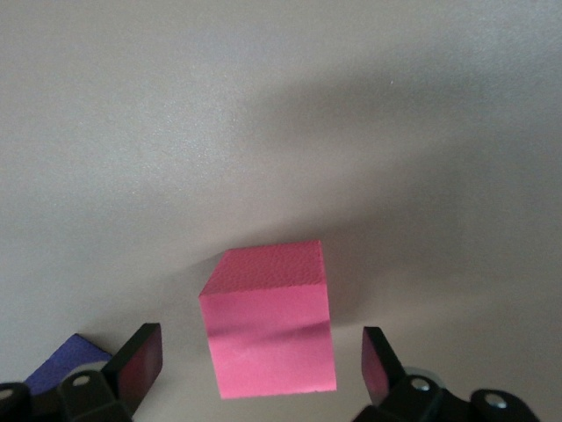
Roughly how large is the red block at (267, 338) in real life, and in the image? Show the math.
Physical size ≈ 7.9 cm
Edge pixels: (258, 247), (273, 394)
Apparent size = sqrt((273 - 258)^2 + (394 - 247)^2) = 148 px
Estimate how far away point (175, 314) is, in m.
0.23
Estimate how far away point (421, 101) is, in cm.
18.6
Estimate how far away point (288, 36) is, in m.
0.18
